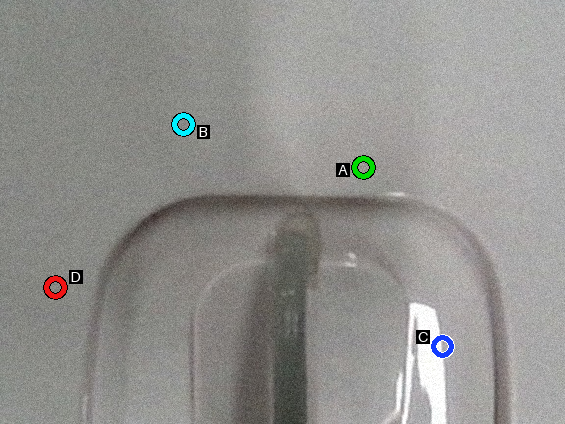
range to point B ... 17.5 centimetres
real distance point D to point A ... 7.6 centimetres
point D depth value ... 17.7 centimetres
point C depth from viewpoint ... 18.6 centimetres
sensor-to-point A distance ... 17.8 centimetres
